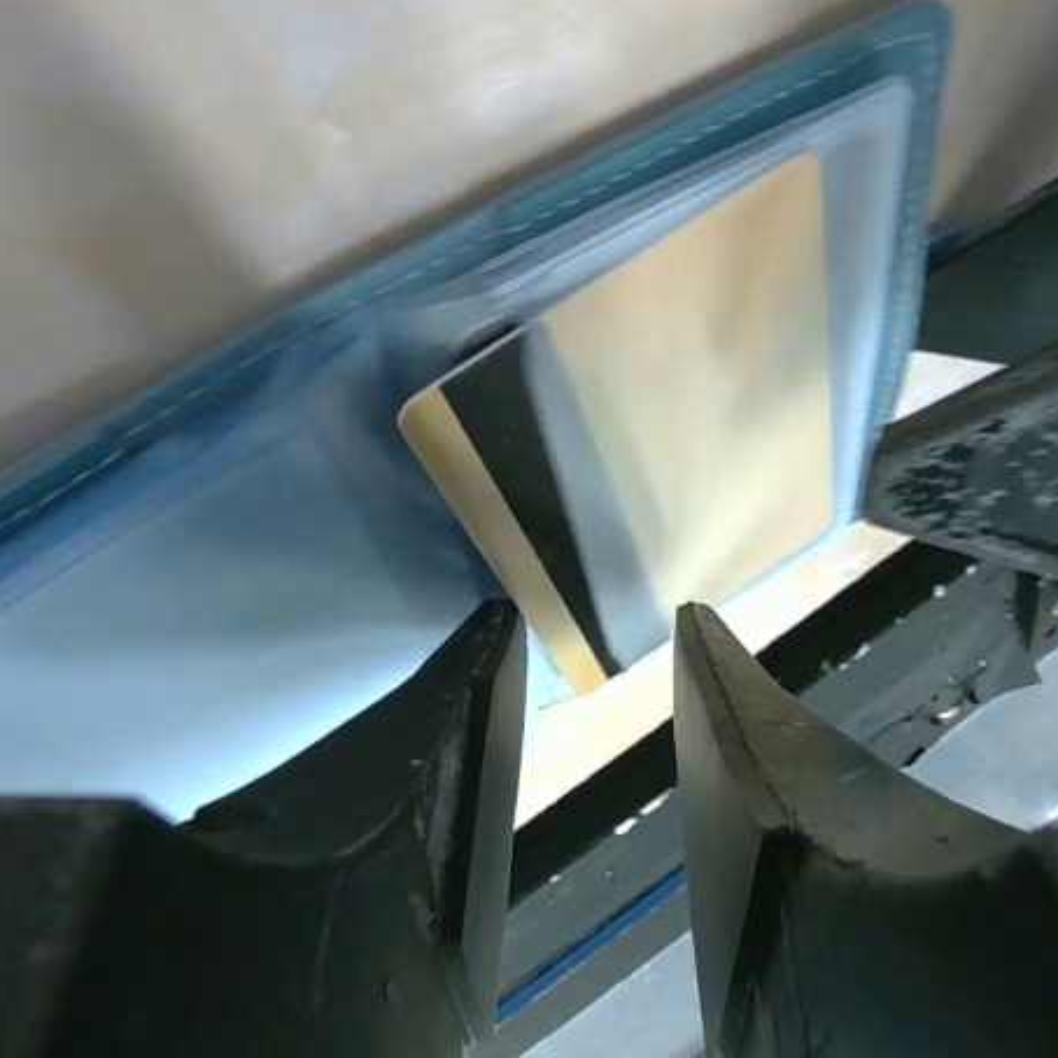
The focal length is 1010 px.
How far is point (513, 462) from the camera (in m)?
0.118
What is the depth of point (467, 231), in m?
0.102
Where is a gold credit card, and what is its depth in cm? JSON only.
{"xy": [621, 439], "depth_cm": 12.6}
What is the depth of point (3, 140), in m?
0.075
